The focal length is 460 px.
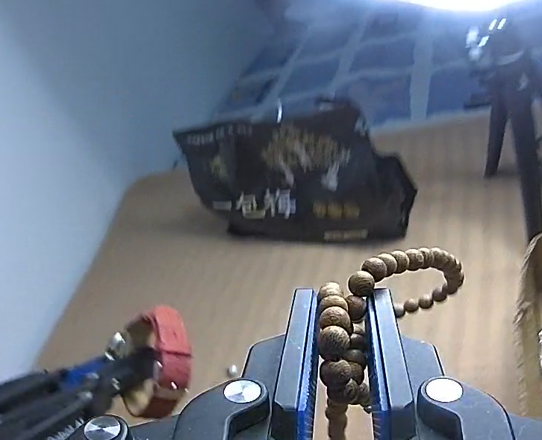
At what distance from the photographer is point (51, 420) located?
171 mm

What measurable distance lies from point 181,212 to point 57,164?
0.208 meters

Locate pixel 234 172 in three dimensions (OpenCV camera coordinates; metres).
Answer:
(-0.039, -0.050, 0.490)

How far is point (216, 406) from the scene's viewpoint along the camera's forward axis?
3.08 inches

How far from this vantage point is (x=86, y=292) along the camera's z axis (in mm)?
624

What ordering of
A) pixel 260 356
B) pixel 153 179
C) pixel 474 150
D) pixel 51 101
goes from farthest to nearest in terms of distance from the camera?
pixel 153 179 → pixel 51 101 → pixel 474 150 → pixel 260 356

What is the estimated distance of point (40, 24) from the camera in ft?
1.981

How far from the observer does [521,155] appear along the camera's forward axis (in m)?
0.313

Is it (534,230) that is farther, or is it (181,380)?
(534,230)

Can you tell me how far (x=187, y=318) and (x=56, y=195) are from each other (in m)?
0.304

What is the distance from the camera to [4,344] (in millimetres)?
540

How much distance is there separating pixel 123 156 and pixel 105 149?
0.039m

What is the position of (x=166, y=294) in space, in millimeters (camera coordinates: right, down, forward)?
(-127, 90, 541)

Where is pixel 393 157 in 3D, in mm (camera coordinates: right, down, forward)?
(113, -58, 414)

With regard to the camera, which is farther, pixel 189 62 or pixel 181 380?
pixel 189 62

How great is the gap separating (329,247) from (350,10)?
0.779 meters

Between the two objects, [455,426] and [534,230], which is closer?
[455,426]

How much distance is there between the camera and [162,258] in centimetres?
59.6

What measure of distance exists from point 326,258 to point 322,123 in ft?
0.472

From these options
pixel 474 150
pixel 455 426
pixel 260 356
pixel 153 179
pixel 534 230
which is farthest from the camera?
pixel 153 179

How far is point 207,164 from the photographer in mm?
504

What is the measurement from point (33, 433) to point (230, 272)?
363 millimetres

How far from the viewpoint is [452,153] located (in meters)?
0.485
